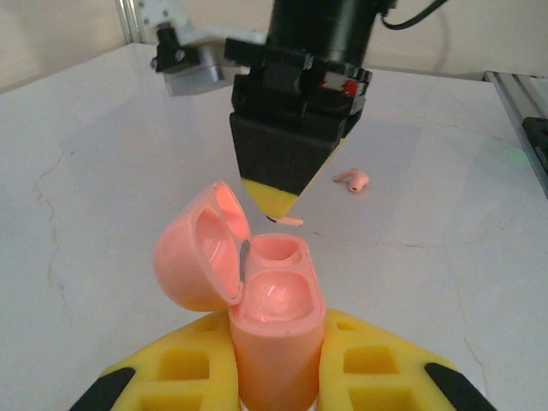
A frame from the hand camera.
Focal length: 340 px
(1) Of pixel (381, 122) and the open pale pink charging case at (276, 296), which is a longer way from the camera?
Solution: pixel (381, 122)
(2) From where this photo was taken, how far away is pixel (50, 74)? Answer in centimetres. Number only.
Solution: 59.3
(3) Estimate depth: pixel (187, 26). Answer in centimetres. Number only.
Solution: 19.1
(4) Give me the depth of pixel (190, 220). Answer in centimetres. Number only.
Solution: 6.7
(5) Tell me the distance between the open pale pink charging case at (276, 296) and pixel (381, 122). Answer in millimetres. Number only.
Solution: 403
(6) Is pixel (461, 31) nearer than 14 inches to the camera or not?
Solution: No.
